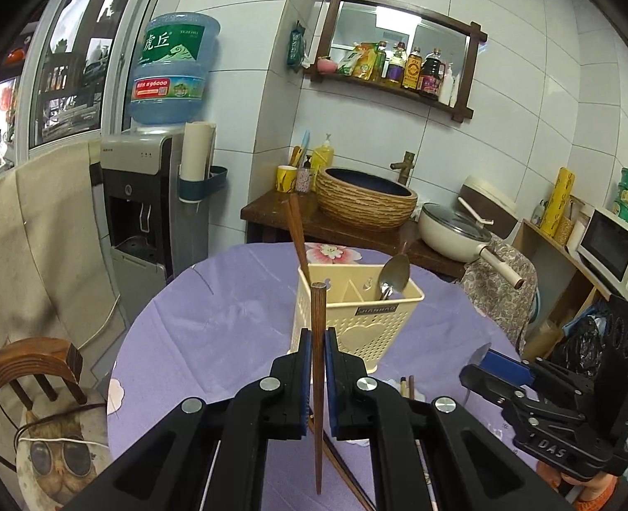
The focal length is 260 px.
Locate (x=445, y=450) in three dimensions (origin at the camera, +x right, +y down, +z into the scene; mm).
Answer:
(32, 47, 42)

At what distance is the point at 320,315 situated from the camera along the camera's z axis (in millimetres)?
111

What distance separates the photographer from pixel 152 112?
552 mm

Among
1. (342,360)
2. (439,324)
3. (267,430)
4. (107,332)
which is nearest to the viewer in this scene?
(267,430)

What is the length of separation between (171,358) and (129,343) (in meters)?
0.079

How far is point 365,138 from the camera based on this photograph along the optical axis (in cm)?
105.8

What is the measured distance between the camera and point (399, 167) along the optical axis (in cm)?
96.9

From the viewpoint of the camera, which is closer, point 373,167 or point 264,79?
point 264,79

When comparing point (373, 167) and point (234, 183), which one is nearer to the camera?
point (234, 183)

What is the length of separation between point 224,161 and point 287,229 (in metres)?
0.341

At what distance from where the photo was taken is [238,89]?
2.275 ft

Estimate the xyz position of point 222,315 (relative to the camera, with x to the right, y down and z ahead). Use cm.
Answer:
(-15.1, 9.7, 39.0)

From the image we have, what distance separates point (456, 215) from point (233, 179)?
819 mm

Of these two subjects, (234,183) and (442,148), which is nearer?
(234,183)

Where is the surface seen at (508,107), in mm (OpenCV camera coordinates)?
(931, -739, 801)

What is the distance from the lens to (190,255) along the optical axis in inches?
34.18

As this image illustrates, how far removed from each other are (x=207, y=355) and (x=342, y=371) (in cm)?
30.2

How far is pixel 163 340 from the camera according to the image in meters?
0.317

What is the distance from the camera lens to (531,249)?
1.042 m

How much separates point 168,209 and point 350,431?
2.543 feet

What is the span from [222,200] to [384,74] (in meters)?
0.844

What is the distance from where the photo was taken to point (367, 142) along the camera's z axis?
1.063 metres

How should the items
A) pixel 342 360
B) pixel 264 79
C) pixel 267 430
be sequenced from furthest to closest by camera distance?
pixel 264 79
pixel 342 360
pixel 267 430
